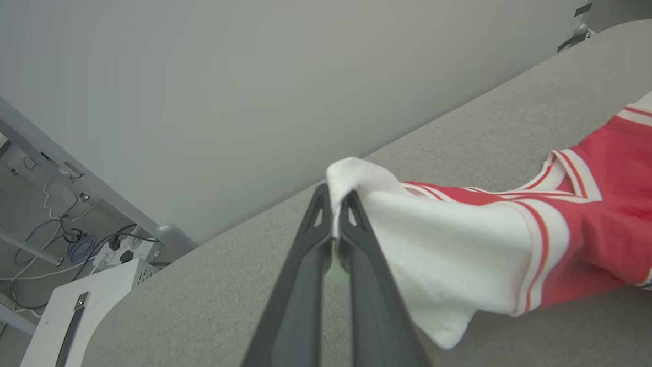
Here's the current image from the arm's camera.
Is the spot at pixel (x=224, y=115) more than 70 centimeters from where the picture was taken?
Nope.
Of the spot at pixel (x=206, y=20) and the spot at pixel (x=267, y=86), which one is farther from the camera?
The spot at pixel (x=267, y=86).
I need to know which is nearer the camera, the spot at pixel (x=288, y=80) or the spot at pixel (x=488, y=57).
The spot at pixel (x=288, y=80).
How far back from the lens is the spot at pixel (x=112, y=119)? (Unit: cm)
41.4 centimeters.
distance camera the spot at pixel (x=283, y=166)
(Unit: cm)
60.7 centimeters.
